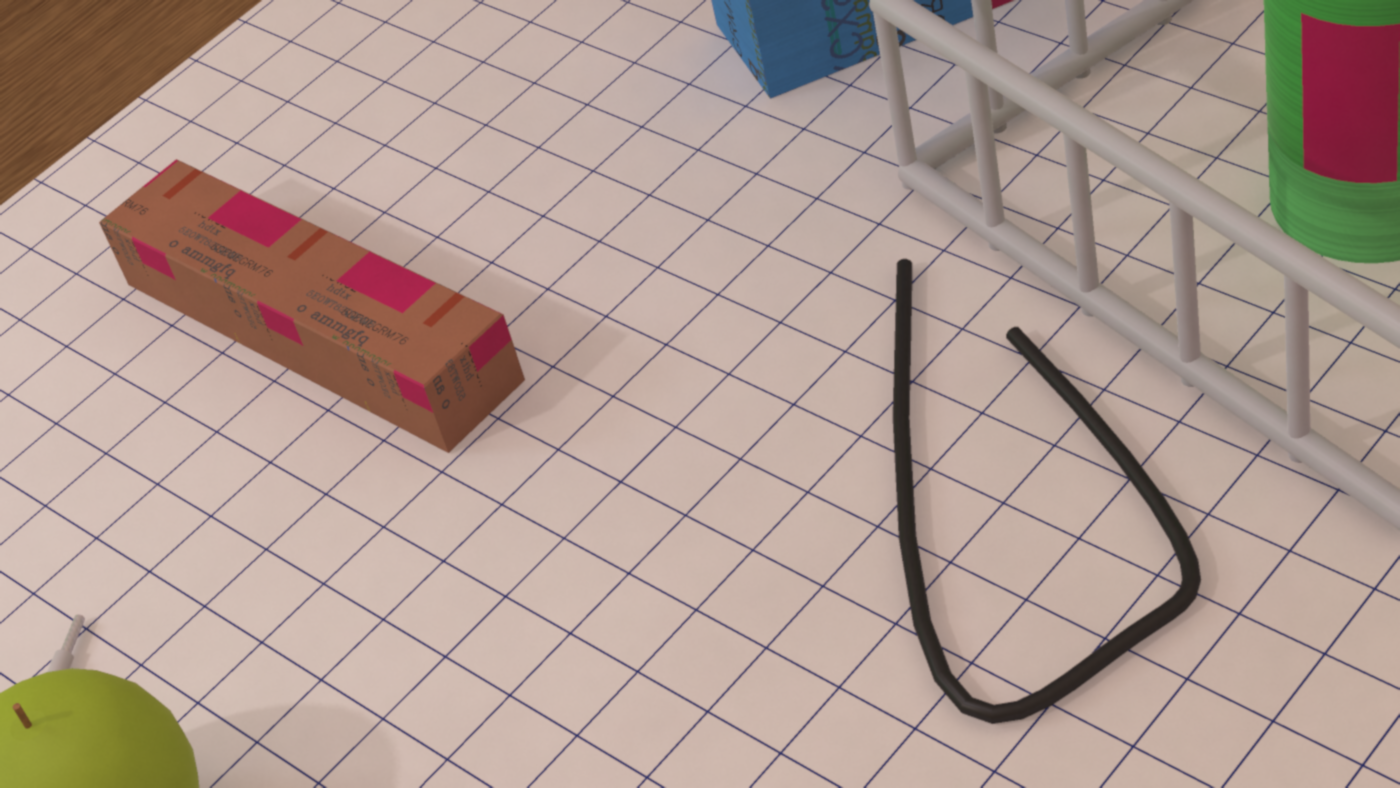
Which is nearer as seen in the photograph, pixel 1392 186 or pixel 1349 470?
pixel 1349 470

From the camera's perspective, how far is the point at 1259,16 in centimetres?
104.8

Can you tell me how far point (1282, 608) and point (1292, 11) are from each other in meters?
0.208

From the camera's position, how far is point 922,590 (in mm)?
860

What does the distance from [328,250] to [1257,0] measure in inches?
15.76

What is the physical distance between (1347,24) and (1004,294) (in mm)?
170

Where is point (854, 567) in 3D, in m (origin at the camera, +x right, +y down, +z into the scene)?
(0.054, 0.061, 0.880)

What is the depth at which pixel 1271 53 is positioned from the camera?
90.4 centimetres

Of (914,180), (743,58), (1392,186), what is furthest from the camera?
(743,58)

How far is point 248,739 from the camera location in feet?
2.873

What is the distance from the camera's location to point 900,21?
935 millimetres

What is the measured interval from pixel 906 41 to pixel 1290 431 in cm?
28.9

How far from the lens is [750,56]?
1071mm

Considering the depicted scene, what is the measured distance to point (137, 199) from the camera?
3.407 feet

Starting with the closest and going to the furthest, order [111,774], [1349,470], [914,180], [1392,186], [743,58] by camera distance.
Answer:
1. [111,774]
2. [1349,470]
3. [1392,186]
4. [914,180]
5. [743,58]

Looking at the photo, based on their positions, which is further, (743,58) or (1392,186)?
(743,58)

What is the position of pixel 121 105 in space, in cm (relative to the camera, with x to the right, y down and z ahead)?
(-56.8, -28.3, 247.0)

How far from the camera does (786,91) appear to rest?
1.068 meters

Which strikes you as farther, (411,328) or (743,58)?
(743,58)

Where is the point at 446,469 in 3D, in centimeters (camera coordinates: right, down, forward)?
(-9.6, 2.9, 95.0)

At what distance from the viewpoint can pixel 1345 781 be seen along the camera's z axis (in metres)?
0.783

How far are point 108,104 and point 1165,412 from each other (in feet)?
5.791

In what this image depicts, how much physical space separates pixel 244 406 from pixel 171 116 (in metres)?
0.202
